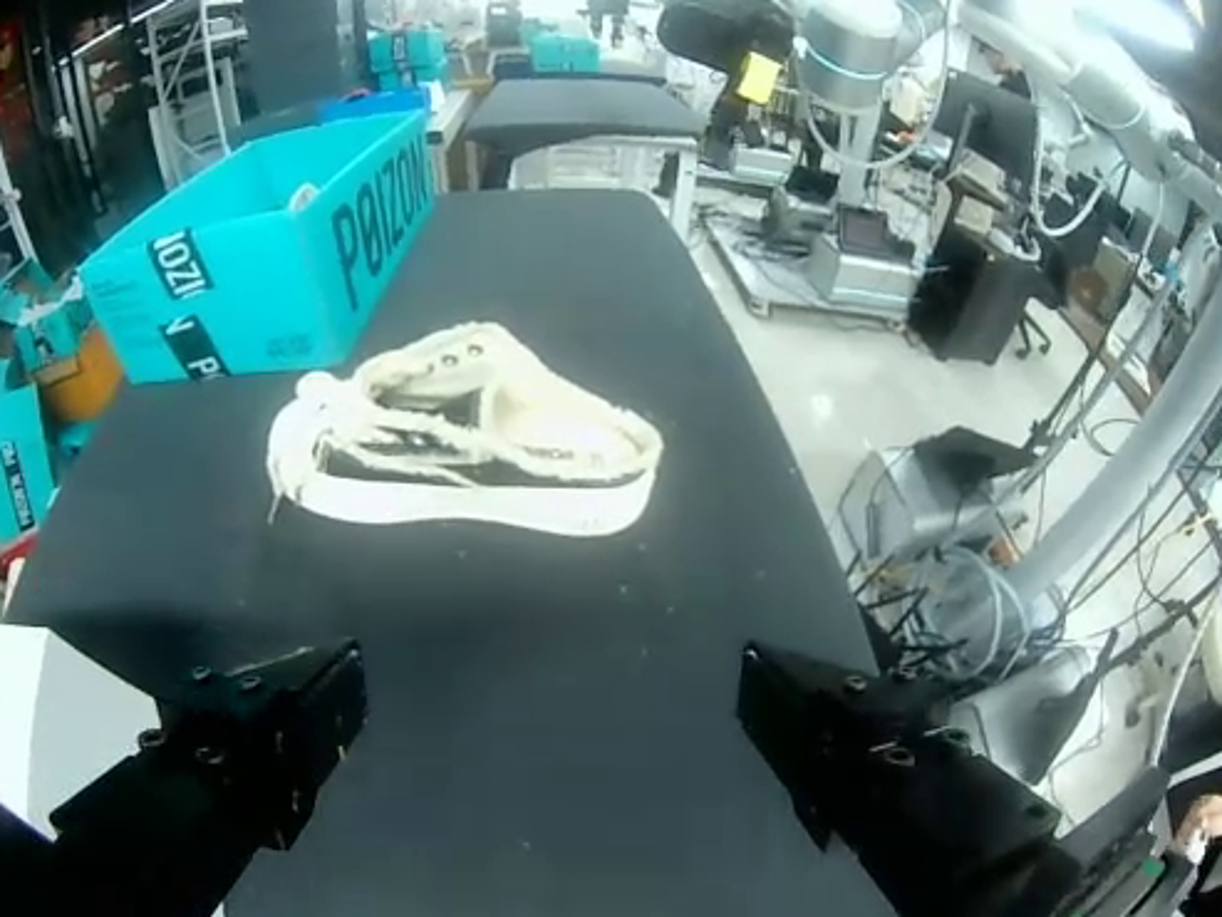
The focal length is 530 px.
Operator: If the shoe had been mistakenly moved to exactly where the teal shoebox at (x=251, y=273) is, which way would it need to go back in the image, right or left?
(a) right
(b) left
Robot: a
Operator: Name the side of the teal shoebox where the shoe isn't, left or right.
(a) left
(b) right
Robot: a
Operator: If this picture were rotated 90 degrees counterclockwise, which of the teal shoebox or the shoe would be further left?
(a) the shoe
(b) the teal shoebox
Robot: b
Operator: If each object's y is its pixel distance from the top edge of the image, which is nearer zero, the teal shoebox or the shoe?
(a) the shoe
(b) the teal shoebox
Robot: b
